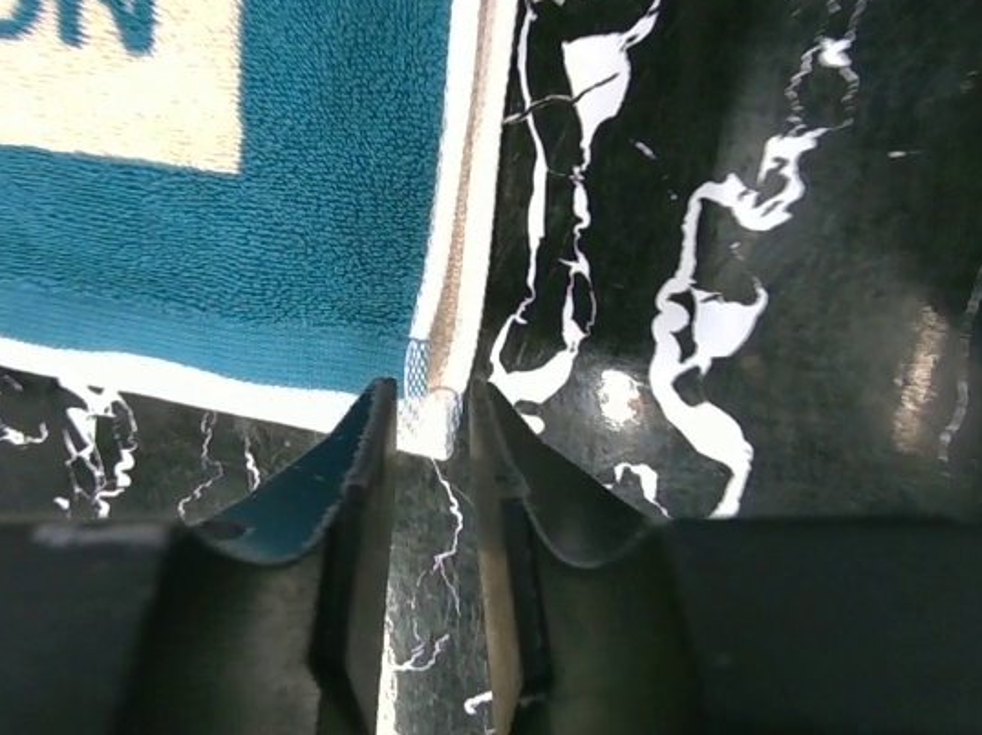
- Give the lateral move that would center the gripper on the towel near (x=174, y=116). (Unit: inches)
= 2.3 left
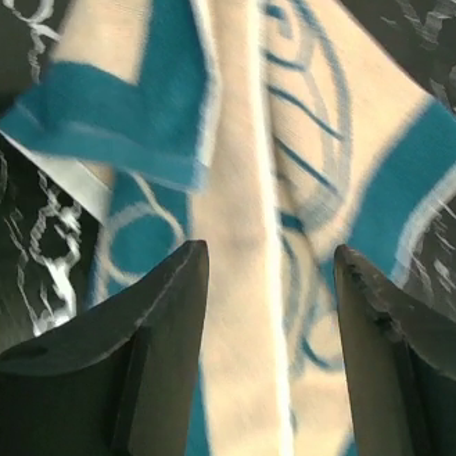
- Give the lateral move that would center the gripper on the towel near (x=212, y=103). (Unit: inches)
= 1.4 left
